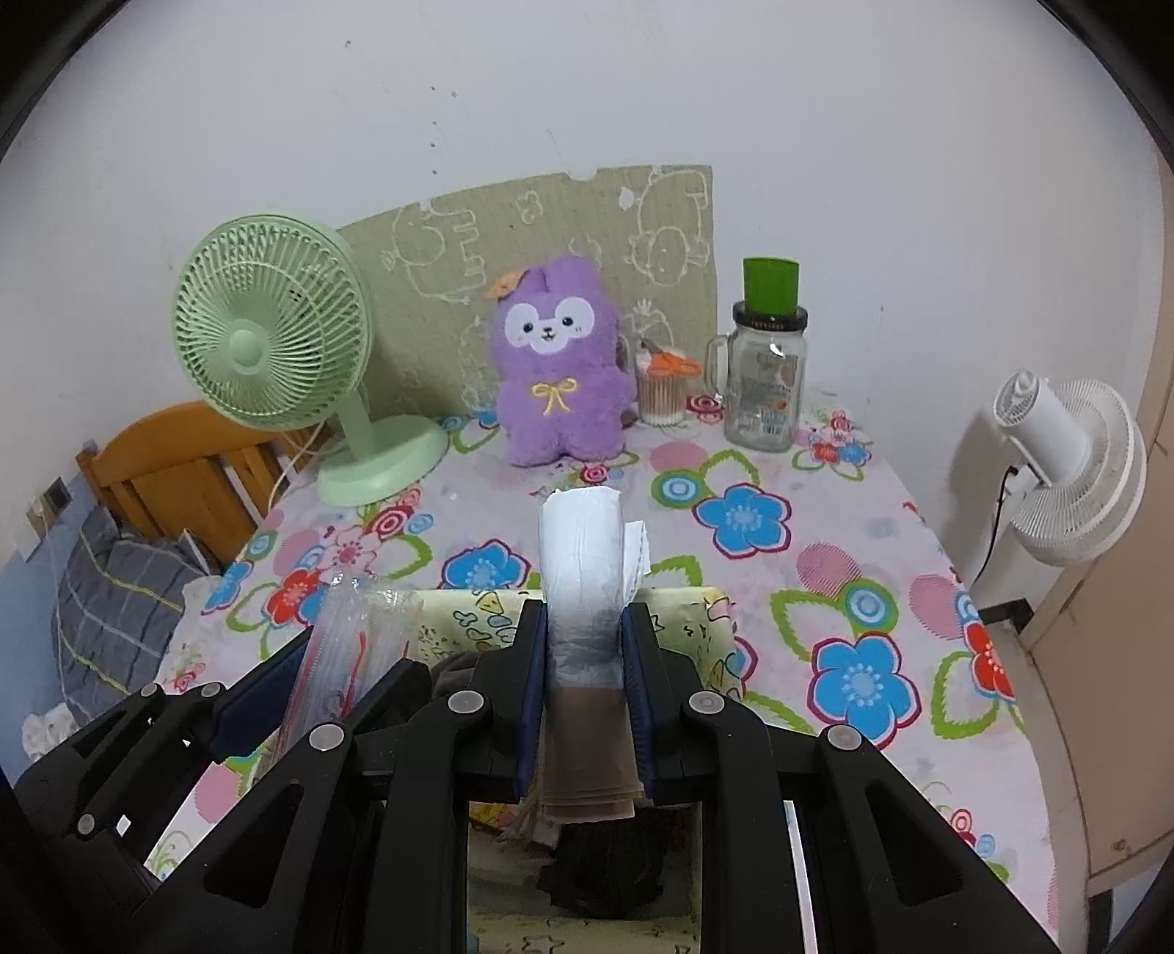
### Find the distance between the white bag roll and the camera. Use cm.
12.6

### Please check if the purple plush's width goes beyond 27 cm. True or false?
False

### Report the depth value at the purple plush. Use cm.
41.4

